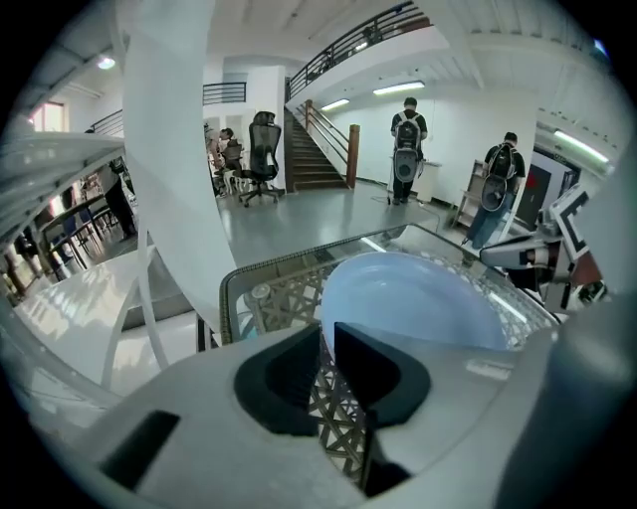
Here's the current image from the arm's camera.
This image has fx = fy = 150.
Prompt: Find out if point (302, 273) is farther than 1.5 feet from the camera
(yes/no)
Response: No

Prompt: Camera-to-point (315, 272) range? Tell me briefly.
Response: 1.0 feet, roughly.

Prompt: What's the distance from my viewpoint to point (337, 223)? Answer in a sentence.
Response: It's about 4.7 feet away.

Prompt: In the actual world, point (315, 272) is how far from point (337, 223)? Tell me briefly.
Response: Around 3.9 feet.

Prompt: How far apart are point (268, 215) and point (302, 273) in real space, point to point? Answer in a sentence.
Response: The distance is about 4.8 feet.

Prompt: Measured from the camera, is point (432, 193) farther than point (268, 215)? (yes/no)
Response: Yes

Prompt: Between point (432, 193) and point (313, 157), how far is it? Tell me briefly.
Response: Roughly 8.7 feet in a straight line.

